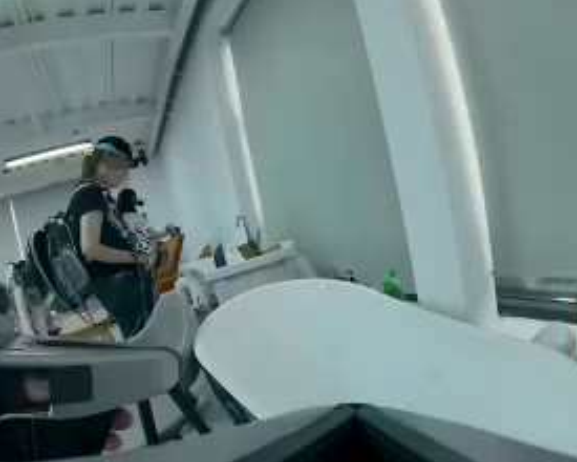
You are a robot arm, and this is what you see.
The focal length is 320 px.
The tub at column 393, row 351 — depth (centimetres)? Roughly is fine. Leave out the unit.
102
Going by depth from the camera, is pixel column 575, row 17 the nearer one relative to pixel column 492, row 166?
Yep
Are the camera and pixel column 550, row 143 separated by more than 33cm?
Yep
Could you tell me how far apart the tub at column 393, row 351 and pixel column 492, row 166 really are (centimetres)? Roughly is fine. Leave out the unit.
70
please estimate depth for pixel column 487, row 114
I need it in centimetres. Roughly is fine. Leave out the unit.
79
